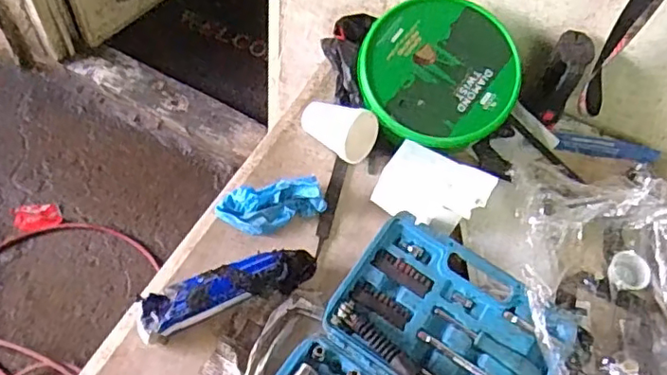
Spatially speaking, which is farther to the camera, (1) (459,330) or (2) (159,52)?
(2) (159,52)

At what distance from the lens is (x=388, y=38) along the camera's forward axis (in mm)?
858

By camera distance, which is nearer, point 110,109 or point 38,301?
point 38,301

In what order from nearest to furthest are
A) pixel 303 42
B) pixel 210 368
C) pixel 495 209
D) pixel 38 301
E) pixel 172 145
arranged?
pixel 210 368
pixel 495 209
pixel 303 42
pixel 38 301
pixel 172 145

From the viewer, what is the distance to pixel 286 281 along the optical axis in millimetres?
771

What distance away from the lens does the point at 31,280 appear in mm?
1533

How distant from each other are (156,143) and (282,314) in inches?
44.38

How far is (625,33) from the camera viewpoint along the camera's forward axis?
769mm

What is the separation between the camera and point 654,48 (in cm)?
84.4

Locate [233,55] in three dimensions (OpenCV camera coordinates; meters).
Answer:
(-0.328, -0.433, 1.958)

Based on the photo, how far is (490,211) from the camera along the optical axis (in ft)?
2.823

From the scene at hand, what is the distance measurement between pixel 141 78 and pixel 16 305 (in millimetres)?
735

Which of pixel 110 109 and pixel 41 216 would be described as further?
pixel 110 109

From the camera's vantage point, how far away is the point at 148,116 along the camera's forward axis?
1777 millimetres

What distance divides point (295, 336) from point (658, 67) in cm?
64.4

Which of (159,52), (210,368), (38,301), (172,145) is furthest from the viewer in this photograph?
(159,52)

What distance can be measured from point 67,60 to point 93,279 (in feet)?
2.319

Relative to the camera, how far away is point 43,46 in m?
1.768

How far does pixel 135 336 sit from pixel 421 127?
0.468 meters

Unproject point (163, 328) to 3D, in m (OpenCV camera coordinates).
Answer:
(-0.205, 0.170, 0.721)

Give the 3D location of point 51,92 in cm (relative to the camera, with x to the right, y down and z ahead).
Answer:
(-85.8, -29.0, 181.8)

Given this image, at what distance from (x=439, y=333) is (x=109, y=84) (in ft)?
4.613

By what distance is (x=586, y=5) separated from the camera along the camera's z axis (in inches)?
33.45
